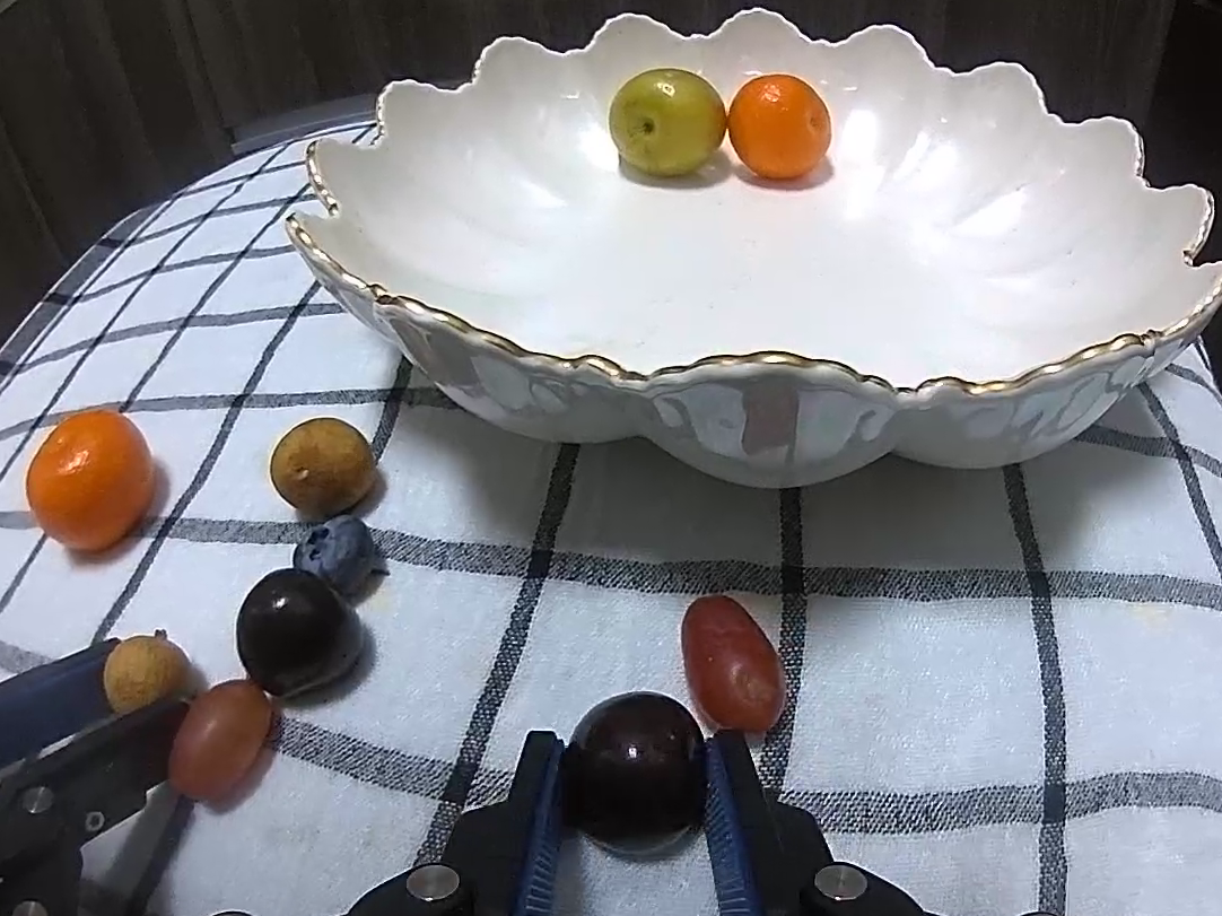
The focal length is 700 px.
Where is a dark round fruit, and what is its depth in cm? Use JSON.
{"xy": [633, 771], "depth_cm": 10.8}
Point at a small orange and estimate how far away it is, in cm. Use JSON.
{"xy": [777, 114], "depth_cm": 22.7}
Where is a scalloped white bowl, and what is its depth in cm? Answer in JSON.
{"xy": [977, 272], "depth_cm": 21.2}
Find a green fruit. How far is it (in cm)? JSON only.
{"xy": [664, 114], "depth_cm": 23.0}
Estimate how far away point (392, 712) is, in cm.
13.9
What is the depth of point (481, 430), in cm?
18.7
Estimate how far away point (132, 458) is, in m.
0.166
